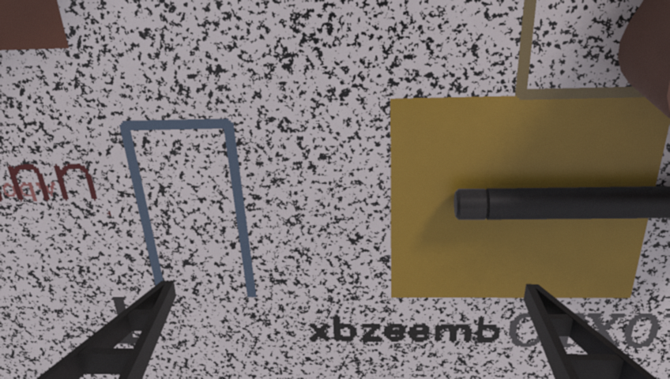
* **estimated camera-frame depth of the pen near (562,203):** 20 cm
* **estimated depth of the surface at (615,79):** 19 cm
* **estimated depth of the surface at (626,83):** 19 cm
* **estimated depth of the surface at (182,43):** 20 cm
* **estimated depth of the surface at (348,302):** 24 cm
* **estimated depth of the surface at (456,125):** 20 cm
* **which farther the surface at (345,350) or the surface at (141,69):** the surface at (345,350)
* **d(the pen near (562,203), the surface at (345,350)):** 11 cm
